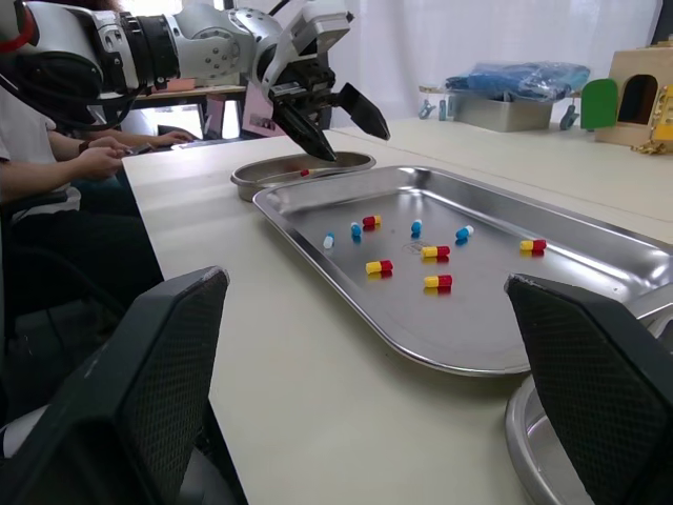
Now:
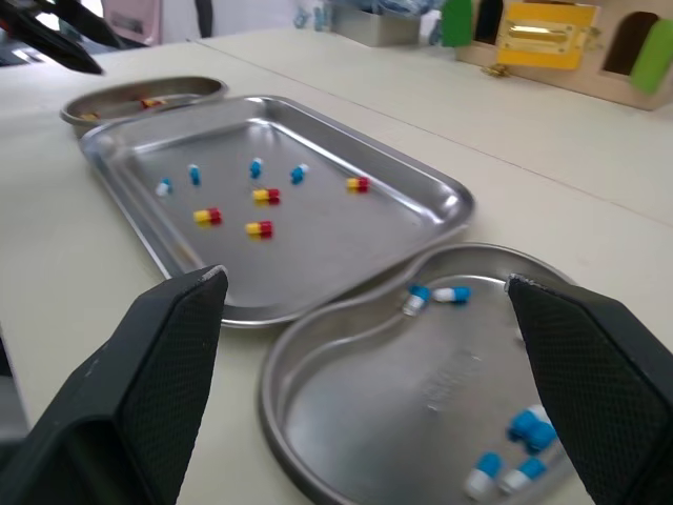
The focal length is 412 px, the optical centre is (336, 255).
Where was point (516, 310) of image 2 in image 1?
on the gripper
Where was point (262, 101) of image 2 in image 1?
[412, 171]
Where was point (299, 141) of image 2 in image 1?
[453, 206]
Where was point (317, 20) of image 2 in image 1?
[441, 111]
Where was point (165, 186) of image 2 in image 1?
[331, 240]
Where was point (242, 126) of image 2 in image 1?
[393, 193]
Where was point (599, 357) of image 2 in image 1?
on the gripper
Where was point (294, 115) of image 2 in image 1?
[448, 182]
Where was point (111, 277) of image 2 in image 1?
[287, 319]
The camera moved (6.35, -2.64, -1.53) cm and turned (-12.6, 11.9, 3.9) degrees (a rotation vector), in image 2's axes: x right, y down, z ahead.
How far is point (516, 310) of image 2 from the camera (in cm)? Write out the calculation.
Same point in image 1: it moves with the camera, so can't triangulate
Depth ≈ 10.2 cm
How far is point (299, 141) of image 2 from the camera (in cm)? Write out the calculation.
Same point in image 1: (453, 206)
Lens distortion: small
Corrected for the turn = (453, 206) rotated by (12.6, -11.9, -3.9) degrees = (361, 108)
Shift in x = 361 − 299 = 62 px
Pixels from centre = 361 − 336 = 25 px
Depth = (focal length × move right − pixels from centre × move ahead) / shift = (412 × 6.35 − 25 × (-1.53)) / 62 = (2616.2 − (-38.25)) / 62 = 2654.45 / 62 = 42.8 cm
